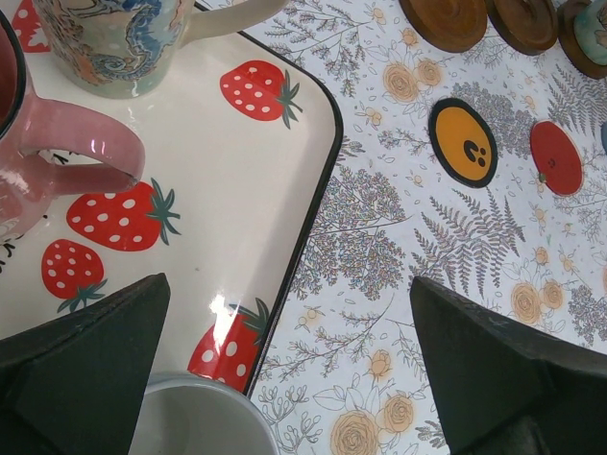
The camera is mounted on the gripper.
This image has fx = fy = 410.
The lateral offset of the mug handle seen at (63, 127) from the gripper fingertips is 8.3 centimeters to the left.
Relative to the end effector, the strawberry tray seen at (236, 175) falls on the left.
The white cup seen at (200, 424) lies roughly 11.5 centimeters from the fingertips.
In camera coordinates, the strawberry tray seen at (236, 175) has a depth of 29.2 centimeters.
